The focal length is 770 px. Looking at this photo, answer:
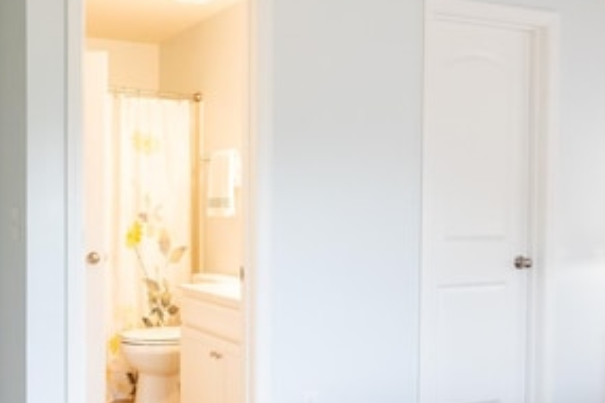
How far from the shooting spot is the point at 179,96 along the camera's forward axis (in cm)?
470

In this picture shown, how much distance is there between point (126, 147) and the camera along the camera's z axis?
447cm

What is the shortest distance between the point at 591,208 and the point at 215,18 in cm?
226

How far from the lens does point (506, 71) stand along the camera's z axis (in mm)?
3665

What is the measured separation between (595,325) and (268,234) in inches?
73.0

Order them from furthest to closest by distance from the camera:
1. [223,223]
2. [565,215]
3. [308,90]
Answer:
[223,223]
[565,215]
[308,90]

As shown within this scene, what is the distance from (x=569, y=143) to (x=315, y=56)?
141 centimetres

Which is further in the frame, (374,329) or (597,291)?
(597,291)

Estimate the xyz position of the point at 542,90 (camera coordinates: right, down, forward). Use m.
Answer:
(1.09, -0.50, 3.70)

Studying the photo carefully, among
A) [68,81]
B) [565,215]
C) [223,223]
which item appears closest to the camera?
[68,81]

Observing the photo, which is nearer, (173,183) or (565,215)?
(565,215)

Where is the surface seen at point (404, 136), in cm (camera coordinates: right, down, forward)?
(42, -26, 329)

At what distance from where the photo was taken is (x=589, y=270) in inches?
151

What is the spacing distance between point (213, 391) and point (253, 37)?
1.68 meters

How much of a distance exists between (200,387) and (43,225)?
155 cm

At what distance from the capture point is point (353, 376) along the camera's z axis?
3132mm

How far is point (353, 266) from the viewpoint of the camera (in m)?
3.14

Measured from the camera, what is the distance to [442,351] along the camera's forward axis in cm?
344

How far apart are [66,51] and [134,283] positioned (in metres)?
2.17

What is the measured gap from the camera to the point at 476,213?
3.55 meters

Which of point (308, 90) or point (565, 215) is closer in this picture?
point (308, 90)

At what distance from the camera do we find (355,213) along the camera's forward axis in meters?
3.15

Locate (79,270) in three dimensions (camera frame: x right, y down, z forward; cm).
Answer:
(-76, 24, 256)
